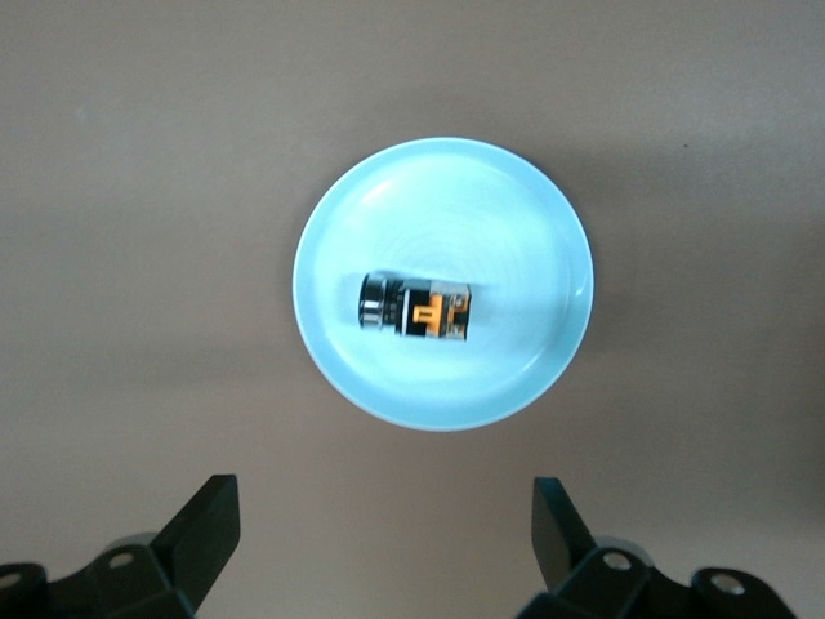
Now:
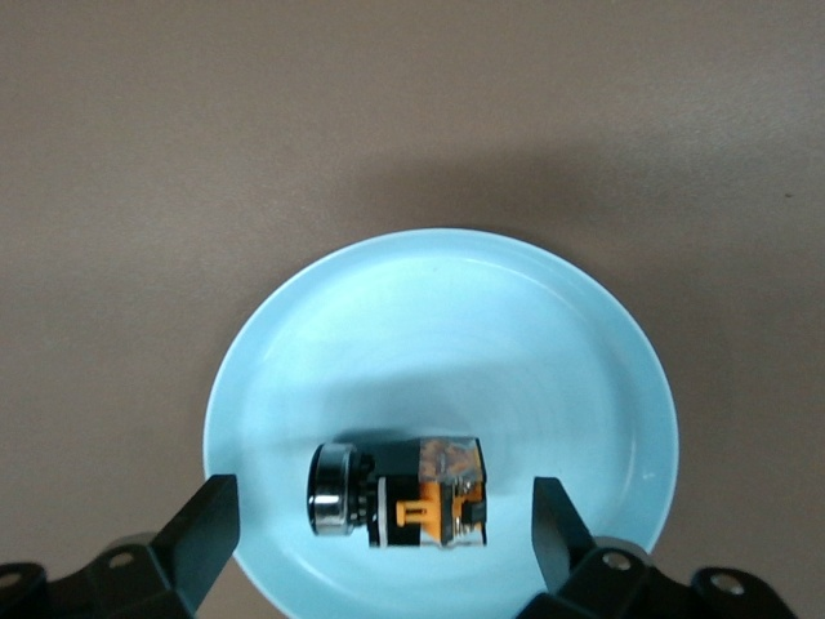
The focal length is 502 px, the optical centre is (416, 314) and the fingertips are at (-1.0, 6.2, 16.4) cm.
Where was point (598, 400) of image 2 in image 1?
[546, 260]
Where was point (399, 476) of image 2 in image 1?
[418, 291]
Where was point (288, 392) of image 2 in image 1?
[347, 244]
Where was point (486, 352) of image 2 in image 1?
[476, 224]
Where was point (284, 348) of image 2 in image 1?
[348, 214]
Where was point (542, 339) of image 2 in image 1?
[513, 218]
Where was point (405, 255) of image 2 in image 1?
[427, 157]
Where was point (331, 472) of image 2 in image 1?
[375, 289]
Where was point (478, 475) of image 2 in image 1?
[466, 295]
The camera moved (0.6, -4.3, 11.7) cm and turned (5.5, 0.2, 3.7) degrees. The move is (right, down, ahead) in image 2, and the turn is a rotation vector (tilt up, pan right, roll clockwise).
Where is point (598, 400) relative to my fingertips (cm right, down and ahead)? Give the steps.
Match in image 1: (546, 260)
Lens distortion: small
Corrected for the turn = (546, 260) rotated by (-5.5, -0.2, -3.7) degrees = (541, 300)
Shift in y = 300 − 400 = -100 px
Pixels from centre = 300 − 314 = -14 px
Depth = (focal length × move down − pixels from centre × move ahead) ÷ shift = (502 × (-4.3) − (-14) × 11.7) ÷ (-100) = (-2158.6 − (-163.8)) ÷ (-100) = -1994.8 ÷ (-100) = 19.9 cm
Right of the camera = (x − centre x) × depth ÷ focal length = (598 − 416) × 19.9 ÷ 502 = 7.2 cm
Down from the camera = (y − centre y) × depth ÷ focal length = (400 − 314) × 19.9 ÷ 502 = 3.4 cm
Offset = (right, down, depth) − fingertips = (7.2, 3.4, 19.9) − (-1.0, 6.2, 16.4) = (8.2, -2.8, 3.5) cm
Between the fingers? no
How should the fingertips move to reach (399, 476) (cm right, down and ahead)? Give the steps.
Match in image 1: (418, 291)
Lens distortion: small
Corrected for the turn = (418, 291) rotated by (-5.5, -0.2, -3.7) degrees = (416, 339)
Shift in y = 339 − 476 = -137 px
Pixels from centre = 339 − 314 = 25 px
Depth = (focal length × move down − pixels from centre × move ahead) ÷ shift = (502 × (-4.3) − 25 × 11.7) ÷ (-137) = (-2158.6 − 292.5) ÷ (-137) = -2451.1 ÷ (-137) = 17.9 cm
Right of the camera = (x − centre x) × depth ÷ focal length = (399 − 416) × 17.9 ÷ 502 = -0.6 cm
Down from the camera = (y − centre y) × depth ÷ focal length = (476 − 314) × 17.9 ÷ 502 = 5.8 cm
Offset = (right, down, depth) − fingertips = (-0.6, 5.8, 17.9) − (-1.0, 6.2, 16.4) = (0.4, -0.4, 1.5) cm
Between the fingers? no
